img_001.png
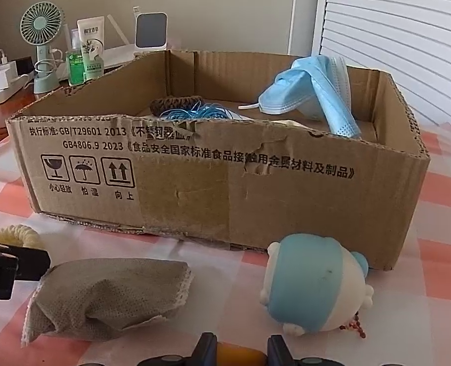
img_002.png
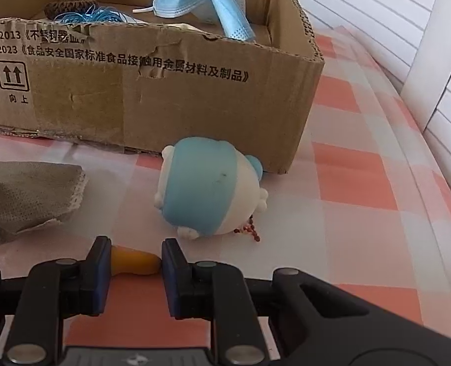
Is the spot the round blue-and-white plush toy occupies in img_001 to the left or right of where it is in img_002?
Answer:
right
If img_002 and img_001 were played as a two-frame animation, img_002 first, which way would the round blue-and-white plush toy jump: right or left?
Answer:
right
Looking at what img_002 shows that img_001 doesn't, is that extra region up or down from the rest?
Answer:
down
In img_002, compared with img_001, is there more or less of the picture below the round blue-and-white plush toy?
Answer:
more
